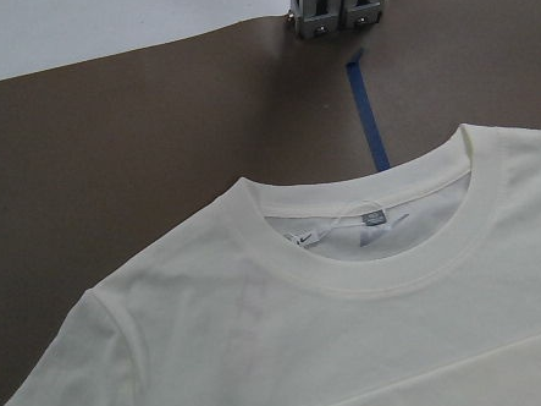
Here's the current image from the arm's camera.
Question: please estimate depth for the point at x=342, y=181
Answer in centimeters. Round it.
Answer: 41 cm

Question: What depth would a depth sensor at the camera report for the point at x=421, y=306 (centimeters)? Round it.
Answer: 37 cm

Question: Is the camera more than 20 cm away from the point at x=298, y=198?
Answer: yes

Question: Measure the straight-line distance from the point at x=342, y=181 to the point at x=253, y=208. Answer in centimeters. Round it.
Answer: 7 cm

